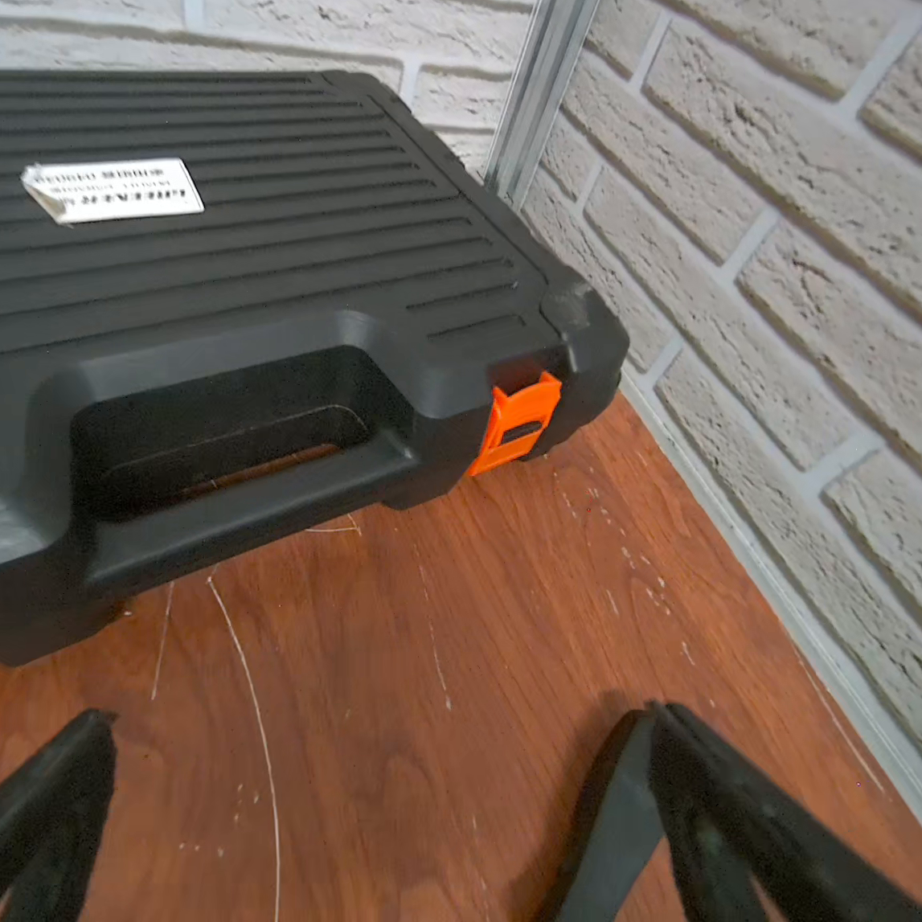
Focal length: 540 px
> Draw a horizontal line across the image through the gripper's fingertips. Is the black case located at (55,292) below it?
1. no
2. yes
1
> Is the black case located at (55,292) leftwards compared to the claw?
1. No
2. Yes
2
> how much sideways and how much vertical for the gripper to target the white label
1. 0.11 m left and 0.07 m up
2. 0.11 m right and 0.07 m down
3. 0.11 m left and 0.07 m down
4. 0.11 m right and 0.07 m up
1
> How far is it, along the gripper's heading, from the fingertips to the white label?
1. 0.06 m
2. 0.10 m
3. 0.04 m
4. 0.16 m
4
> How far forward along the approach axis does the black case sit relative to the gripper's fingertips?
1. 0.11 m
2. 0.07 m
1
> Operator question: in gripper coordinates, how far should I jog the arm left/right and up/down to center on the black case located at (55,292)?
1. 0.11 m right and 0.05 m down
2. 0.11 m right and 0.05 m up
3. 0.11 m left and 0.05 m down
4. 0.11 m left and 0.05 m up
4
